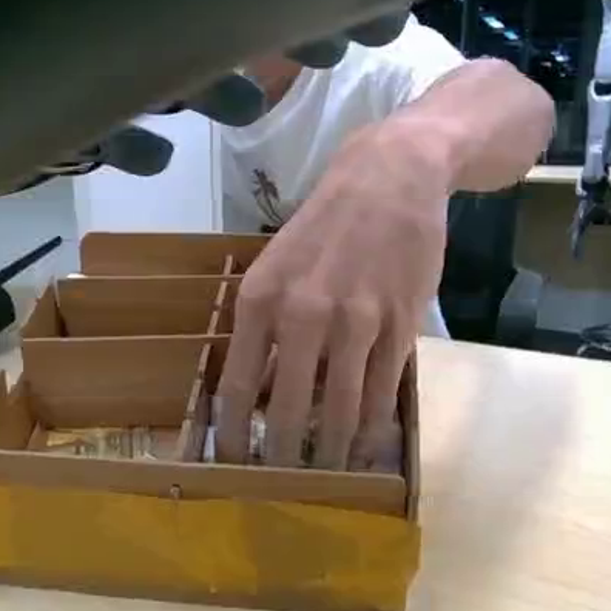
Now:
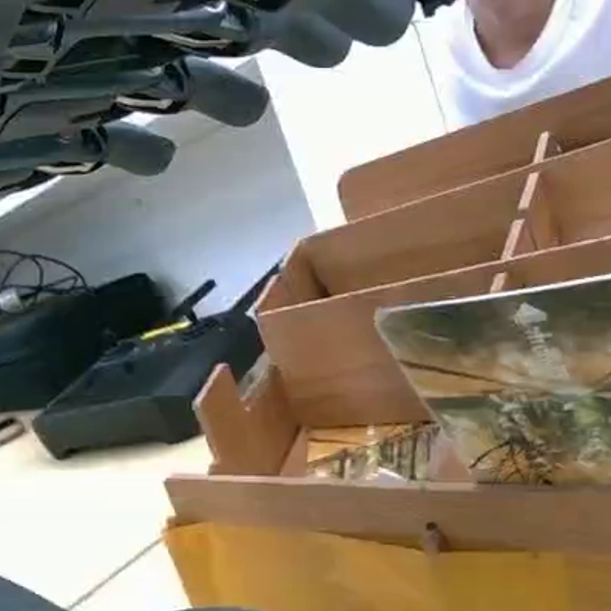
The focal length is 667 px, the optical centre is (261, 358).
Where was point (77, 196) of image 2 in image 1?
out of view
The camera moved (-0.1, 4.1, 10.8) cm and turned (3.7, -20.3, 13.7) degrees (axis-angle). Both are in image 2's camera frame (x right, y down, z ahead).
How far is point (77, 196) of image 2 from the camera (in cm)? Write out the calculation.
In image 1: out of view, so can't triangulate
Depth by eye ≈ 86.4 cm
